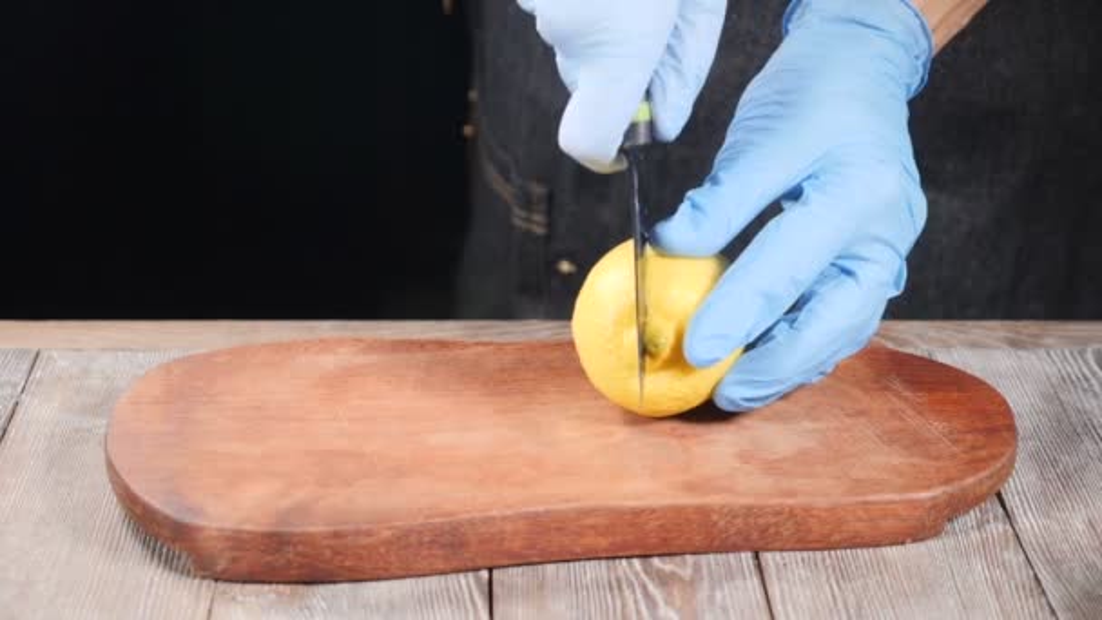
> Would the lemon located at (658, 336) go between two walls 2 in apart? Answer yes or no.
No.
